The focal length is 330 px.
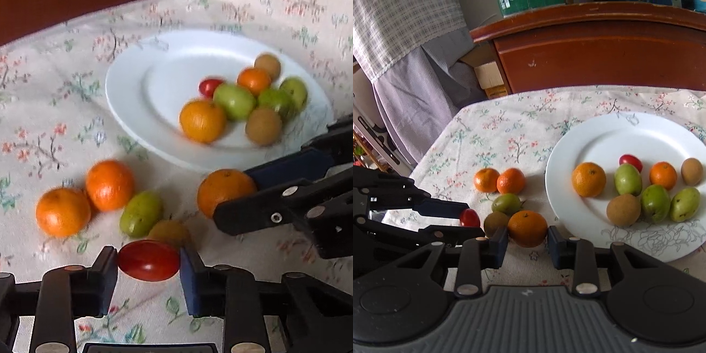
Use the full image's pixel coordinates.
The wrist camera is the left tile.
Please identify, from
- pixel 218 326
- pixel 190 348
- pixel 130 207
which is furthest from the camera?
pixel 130 207

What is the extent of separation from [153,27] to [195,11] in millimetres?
76

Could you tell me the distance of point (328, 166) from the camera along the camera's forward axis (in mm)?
172

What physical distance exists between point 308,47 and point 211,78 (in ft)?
0.63

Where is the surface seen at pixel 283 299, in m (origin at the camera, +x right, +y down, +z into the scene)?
(0.034, 0.038, 0.095)

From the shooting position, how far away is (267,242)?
0.674ft

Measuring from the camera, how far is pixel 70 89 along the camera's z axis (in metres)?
0.28

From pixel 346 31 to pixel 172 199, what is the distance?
1.085ft

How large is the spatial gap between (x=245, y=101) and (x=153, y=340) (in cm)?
18.4

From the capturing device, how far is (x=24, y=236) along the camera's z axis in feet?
0.63

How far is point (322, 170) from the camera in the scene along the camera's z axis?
0.570 feet

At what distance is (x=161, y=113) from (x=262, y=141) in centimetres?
8.4

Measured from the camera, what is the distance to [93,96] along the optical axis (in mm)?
282

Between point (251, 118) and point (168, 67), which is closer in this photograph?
point (251, 118)

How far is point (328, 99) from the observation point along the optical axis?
315 millimetres

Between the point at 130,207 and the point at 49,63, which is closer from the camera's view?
the point at 130,207

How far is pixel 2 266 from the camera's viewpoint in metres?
0.18

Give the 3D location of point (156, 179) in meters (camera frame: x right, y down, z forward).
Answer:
(-0.013, 0.002, 0.229)

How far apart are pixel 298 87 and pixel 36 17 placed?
0.28m

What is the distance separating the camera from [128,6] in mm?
383

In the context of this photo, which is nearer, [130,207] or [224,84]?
[130,207]

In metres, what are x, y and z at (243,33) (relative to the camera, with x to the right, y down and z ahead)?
(0.084, -0.174, 0.375)

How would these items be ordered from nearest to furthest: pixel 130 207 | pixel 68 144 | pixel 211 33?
pixel 130 207 → pixel 68 144 → pixel 211 33
